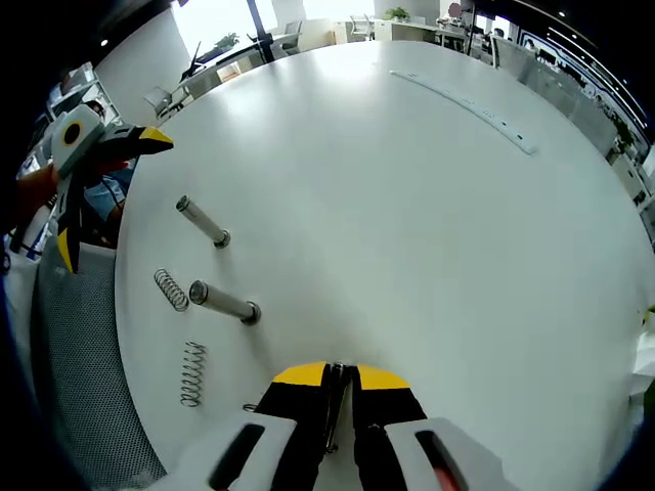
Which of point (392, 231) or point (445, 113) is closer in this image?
point (392, 231)

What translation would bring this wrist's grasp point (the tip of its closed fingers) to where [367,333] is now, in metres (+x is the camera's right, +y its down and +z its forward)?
(0.016, -0.017, 0.004)

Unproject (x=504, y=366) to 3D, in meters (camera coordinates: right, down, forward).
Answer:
(0.117, 0.073, 0.105)

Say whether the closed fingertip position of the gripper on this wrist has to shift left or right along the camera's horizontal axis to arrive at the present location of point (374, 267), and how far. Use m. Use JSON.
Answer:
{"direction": "right", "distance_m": 0.021}

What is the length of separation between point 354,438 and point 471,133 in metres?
0.327

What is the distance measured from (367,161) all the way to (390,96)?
6.52 inches

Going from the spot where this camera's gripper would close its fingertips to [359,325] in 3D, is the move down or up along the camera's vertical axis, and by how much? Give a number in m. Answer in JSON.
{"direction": "up", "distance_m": 0.022}

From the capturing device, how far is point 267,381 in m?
0.123

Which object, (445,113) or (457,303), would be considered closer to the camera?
(457,303)

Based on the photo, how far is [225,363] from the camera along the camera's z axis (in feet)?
0.424

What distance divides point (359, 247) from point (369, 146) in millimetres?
115

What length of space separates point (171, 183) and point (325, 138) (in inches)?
8.77

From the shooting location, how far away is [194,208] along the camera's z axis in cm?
12.2

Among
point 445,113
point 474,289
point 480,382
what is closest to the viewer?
point 480,382

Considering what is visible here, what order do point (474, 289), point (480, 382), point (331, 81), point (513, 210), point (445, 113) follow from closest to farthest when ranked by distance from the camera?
point (480, 382) → point (474, 289) → point (513, 210) → point (445, 113) → point (331, 81)

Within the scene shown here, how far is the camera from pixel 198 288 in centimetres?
8.8

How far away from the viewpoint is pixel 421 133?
200mm

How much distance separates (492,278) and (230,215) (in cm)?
22.6

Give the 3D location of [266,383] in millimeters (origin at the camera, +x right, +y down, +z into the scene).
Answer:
(-46, 80, 122)

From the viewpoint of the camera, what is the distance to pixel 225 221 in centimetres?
17.9

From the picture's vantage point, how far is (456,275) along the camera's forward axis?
0.446 ft

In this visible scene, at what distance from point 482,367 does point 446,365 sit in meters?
0.029

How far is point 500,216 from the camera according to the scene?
0.490 feet

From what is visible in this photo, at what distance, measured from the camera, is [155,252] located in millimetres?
180

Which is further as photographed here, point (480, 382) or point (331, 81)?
point (331, 81)

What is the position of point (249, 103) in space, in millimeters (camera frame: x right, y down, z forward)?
(-157, -285, 291)

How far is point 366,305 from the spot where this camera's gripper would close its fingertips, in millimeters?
39
